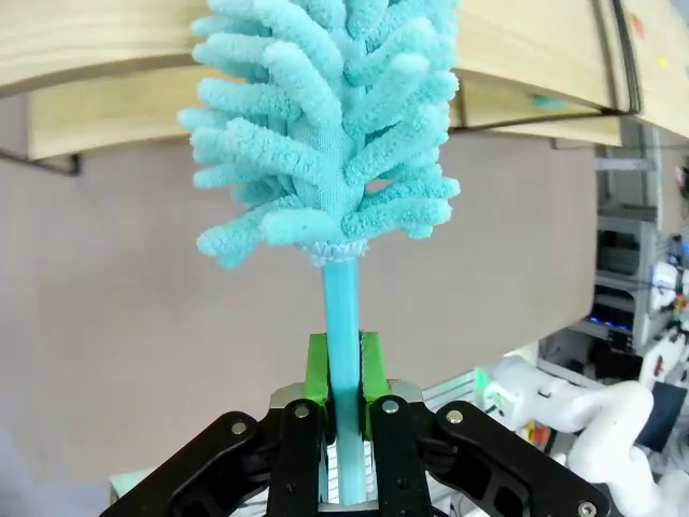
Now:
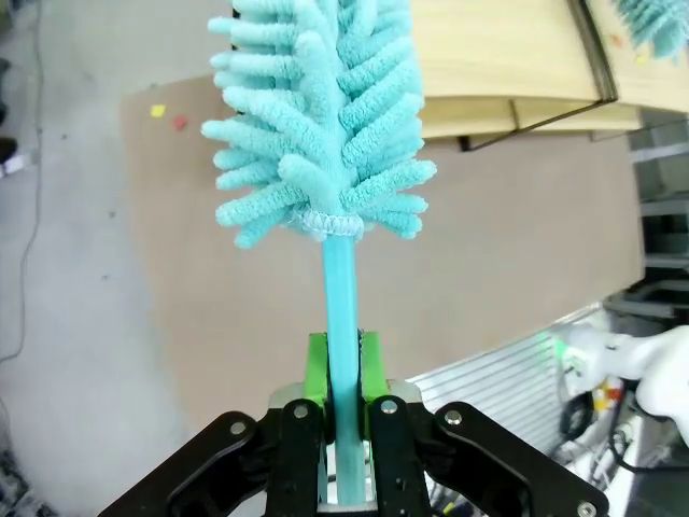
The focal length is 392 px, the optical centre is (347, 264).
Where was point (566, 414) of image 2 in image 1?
hidden
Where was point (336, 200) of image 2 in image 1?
moved
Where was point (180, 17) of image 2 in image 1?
out of view
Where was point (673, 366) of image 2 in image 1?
[615, 430]
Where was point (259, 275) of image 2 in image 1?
[85, 304]
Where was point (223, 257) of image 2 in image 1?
[41, 279]
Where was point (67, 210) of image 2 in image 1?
out of view
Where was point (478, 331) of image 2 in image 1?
hidden
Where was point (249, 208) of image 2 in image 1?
moved
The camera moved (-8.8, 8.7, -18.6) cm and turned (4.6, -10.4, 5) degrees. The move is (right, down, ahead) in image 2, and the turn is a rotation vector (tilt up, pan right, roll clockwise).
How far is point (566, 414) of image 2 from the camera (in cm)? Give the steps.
Same point in image 1: hidden, so can't triangulate
Depth by eye ~ 102.1 cm
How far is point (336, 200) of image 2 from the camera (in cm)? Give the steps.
Same point in image 1: it moved, so can't triangulate
Depth by eye ~ 10.6 cm
